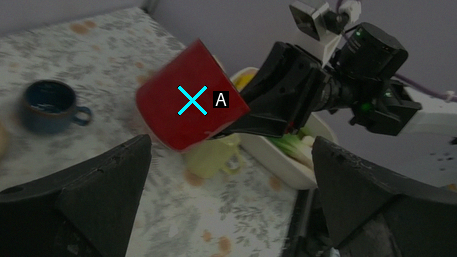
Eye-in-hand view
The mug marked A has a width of 8 cm.
